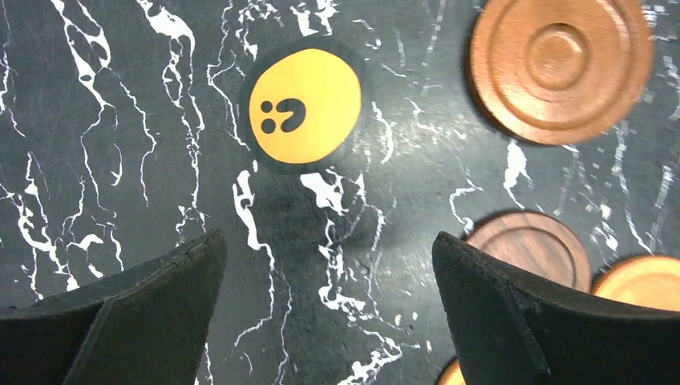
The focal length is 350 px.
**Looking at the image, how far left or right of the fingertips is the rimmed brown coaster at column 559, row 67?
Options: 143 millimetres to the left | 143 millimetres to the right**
143 millimetres to the right

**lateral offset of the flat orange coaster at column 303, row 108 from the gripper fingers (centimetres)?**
1.7 centimetres to the left

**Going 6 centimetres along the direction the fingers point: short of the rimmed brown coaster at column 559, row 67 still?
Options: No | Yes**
Yes

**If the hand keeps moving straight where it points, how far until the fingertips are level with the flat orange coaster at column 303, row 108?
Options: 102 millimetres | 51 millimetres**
102 millimetres

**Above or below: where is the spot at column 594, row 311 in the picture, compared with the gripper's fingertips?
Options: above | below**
below

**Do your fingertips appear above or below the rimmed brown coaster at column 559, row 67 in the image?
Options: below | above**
below

